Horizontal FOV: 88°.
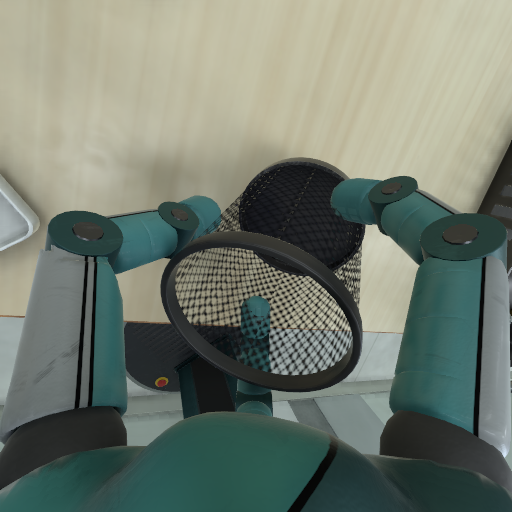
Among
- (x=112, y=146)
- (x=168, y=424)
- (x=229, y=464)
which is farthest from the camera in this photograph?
(x=168, y=424)

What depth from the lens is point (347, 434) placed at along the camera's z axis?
149.8 cm

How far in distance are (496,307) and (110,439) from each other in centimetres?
7.9

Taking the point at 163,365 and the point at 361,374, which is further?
the point at 361,374

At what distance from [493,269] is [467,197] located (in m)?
0.355

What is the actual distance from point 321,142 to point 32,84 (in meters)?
0.209

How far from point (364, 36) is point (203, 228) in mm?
225

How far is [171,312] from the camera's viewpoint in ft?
0.387

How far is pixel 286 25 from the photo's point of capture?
7.65 inches

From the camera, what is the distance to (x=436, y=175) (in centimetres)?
30.2

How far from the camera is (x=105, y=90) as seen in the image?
173mm

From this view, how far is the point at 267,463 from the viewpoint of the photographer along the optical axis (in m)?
0.025

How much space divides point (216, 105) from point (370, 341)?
1962mm

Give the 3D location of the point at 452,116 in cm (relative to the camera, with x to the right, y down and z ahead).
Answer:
(20.6, -14.6, 27.8)

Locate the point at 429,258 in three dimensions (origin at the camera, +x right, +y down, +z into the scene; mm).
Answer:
(46, 1, 71)

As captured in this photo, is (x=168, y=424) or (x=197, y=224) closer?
(x=197, y=224)

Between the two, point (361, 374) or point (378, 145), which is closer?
point (378, 145)

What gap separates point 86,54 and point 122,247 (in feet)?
0.524

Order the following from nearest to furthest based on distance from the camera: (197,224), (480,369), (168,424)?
(480,369) → (197,224) → (168,424)

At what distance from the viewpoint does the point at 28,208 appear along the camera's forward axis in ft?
0.577

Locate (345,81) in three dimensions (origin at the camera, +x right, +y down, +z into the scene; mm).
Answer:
(76, -148, 225)

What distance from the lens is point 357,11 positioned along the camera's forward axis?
208 millimetres

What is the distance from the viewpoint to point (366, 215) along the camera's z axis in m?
0.107
